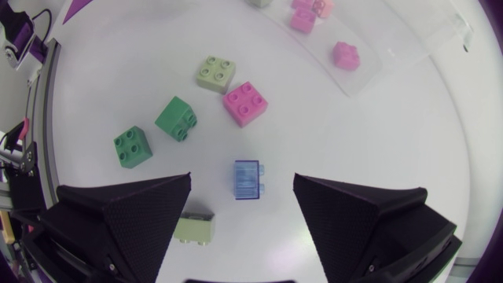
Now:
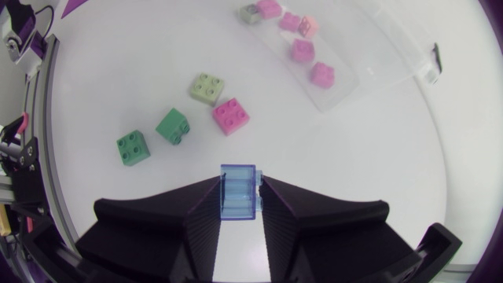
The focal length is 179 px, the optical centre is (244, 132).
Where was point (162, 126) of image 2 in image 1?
[162, 118]
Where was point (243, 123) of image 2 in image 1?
[260, 111]
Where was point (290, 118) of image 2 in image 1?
[315, 103]
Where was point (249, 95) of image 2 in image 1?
[265, 79]
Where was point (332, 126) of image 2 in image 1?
[361, 111]
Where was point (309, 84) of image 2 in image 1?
[332, 66]
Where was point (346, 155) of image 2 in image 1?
[379, 144]
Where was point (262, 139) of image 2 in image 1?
[285, 129]
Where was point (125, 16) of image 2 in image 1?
[125, 12]
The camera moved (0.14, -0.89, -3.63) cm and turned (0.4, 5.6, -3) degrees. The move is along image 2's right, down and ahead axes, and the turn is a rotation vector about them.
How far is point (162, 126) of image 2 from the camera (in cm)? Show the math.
Match in image 1: (162, 118)
Lens distortion: too large to triangulate
Depth by eye ≈ 17.3 cm
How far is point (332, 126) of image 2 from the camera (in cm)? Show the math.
Match in image 1: (361, 111)
Lens distortion: too large to triangulate
Depth by eye ≈ 24.3 cm
